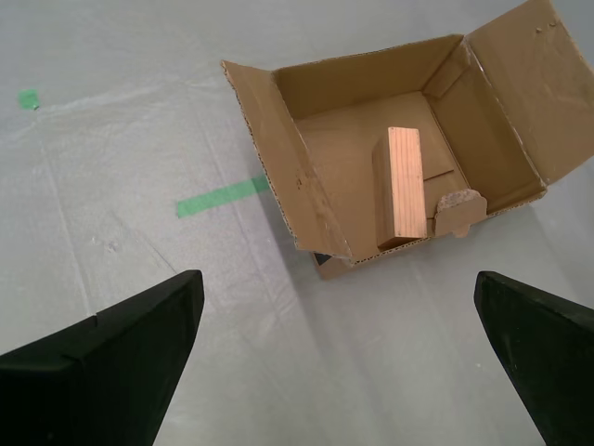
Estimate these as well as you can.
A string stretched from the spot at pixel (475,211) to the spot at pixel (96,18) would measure 48.9 centimetres.
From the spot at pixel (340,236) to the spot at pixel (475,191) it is 22.7 centimetres.
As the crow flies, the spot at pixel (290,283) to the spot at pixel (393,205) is 13.6 centimetres.
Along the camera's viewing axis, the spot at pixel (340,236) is 29.9 centimetres out.
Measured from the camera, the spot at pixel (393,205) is 36.9 centimetres away.
